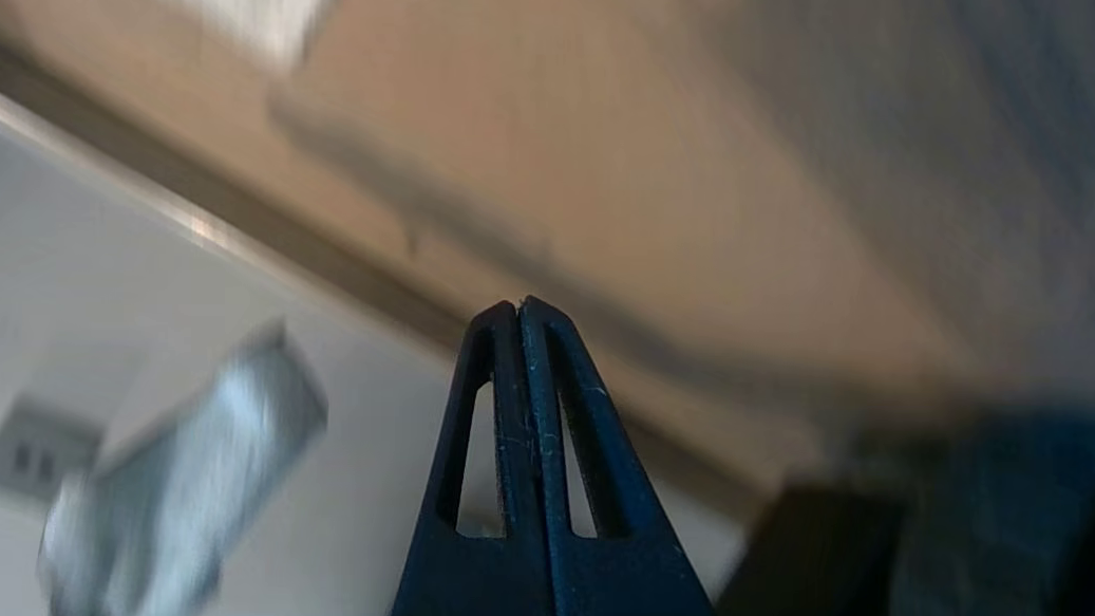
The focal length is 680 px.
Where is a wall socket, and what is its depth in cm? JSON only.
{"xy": [45, 443], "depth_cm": 66.9}
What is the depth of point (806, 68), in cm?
17.3
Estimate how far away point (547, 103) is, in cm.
26.0
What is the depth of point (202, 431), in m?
0.44
